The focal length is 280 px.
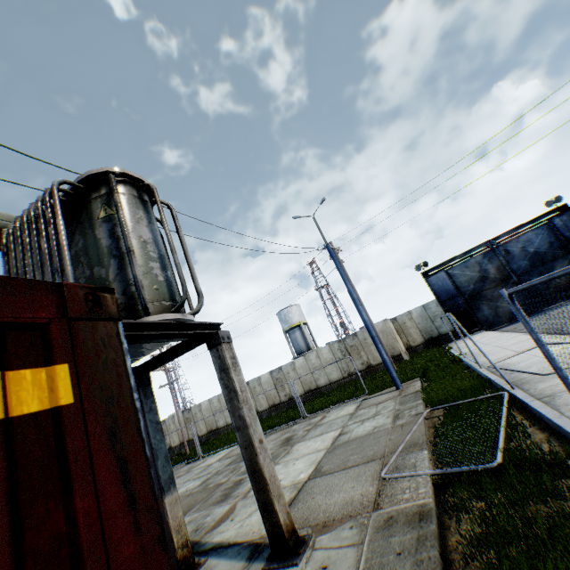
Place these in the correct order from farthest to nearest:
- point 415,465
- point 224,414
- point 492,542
1. point 224,414
2. point 415,465
3. point 492,542

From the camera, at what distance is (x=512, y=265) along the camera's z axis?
72.8 feet

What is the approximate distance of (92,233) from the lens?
4.61 metres

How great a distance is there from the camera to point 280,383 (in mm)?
25094

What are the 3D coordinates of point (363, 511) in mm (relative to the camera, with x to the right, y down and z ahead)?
(1225, 3523, 4430)

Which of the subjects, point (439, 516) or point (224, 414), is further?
point (224, 414)

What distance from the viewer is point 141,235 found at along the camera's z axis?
15.3 ft

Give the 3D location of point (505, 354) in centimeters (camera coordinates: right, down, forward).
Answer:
(841, 263, 1087)

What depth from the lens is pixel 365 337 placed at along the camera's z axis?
22.7 metres

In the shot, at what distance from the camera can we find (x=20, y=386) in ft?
3.38

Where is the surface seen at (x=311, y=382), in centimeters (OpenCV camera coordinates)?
(221, 821, 2400)

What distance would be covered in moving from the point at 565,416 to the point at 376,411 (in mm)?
6467

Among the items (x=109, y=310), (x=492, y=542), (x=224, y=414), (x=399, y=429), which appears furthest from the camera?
(x=224, y=414)

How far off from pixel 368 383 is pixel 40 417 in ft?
61.6

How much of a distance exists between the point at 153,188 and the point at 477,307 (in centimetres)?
2531

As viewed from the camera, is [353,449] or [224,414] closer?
[353,449]

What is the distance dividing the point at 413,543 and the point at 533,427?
349 centimetres

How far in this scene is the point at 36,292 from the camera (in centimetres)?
120

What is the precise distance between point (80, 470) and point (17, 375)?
0.42 m

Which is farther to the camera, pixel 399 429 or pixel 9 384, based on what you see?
pixel 399 429

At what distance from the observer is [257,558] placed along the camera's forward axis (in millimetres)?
4383

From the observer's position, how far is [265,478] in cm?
433

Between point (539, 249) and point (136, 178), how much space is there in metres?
27.4
